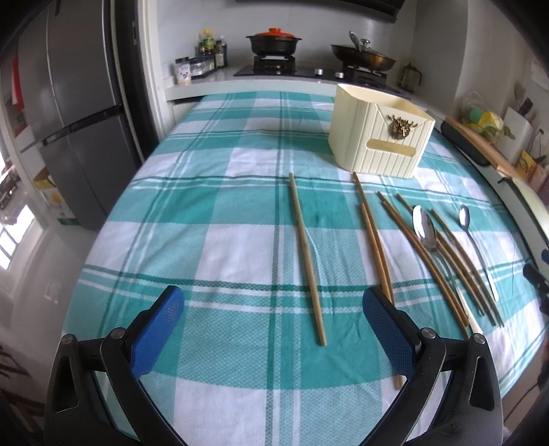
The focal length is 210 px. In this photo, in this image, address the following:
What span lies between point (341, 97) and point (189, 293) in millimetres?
353

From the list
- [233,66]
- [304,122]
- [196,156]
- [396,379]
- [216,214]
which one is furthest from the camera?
[233,66]

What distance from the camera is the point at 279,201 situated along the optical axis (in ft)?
0.903

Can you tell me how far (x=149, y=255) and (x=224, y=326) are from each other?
12.3cm

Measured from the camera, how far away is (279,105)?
549 millimetres

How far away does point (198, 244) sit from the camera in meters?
0.228

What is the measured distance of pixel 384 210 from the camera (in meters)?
0.272

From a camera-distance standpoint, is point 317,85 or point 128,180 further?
point 128,180

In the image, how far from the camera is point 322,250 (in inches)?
8.93

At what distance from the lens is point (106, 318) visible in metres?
0.157

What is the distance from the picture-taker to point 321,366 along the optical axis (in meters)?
0.147

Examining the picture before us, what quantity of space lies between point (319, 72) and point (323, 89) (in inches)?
5.87

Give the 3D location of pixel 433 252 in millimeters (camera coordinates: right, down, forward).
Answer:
(215, 34, 223)

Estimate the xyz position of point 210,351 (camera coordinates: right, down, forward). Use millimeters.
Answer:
(-53, 106, 153)

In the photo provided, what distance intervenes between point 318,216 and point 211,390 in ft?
0.735

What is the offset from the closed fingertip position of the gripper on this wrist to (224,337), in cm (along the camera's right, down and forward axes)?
(-4.1, 6.1, 3.3)

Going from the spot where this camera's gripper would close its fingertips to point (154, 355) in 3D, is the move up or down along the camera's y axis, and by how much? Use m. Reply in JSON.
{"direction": "down", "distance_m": 0.023}

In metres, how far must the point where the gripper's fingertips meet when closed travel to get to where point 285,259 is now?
0.089

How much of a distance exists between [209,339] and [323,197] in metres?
0.224

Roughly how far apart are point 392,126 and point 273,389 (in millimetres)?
354

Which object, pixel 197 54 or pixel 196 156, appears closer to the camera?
pixel 196 156

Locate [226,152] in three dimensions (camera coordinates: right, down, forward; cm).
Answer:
(-8.3, -13.3, 35.6)

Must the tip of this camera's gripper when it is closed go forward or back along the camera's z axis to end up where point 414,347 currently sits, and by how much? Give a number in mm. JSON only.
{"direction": "back", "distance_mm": 72}

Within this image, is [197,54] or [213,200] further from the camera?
[197,54]

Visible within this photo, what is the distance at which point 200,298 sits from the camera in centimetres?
18.6

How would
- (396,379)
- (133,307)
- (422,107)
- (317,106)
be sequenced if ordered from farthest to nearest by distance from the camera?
(422,107)
(317,106)
(133,307)
(396,379)

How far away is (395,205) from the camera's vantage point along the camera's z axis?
280mm
